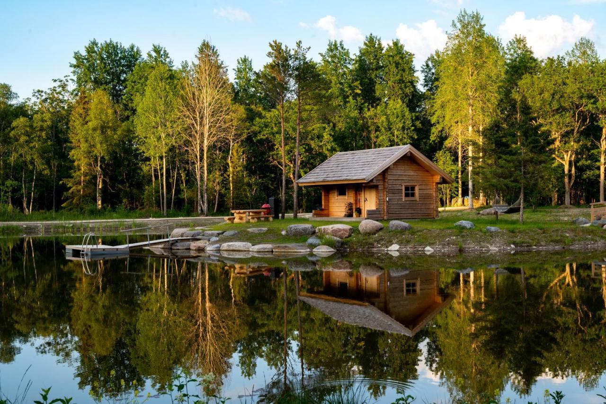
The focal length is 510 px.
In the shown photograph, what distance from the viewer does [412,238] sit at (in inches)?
889

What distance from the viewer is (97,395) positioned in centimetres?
653

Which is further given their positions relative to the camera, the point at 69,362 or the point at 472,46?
the point at 472,46

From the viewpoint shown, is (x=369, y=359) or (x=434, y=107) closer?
(x=369, y=359)

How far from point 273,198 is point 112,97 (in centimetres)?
2990

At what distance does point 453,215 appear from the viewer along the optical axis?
3478cm

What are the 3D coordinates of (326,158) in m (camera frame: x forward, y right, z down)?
(46.03, 2.17, -3.97)

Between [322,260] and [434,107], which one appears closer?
[322,260]

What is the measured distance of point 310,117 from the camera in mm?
38125

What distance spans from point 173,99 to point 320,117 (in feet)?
42.3

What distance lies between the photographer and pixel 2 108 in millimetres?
44312

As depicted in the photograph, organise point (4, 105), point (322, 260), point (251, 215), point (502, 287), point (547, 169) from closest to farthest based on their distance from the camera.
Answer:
point (502, 287), point (322, 260), point (547, 169), point (251, 215), point (4, 105)

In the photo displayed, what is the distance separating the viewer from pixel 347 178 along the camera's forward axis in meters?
28.6

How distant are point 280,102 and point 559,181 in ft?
76.7

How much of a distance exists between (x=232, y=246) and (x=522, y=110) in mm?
15745

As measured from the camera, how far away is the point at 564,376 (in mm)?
6871

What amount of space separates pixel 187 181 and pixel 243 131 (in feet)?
30.5

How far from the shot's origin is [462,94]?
38.2 meters

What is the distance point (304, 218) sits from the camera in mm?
31781

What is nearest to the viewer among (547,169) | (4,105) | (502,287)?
(502,287)

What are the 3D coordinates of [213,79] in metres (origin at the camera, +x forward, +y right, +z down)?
(40.91, -7.19, -9.83)

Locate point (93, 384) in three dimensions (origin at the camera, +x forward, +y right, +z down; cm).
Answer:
(690, -284, 248)

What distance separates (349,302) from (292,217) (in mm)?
23547
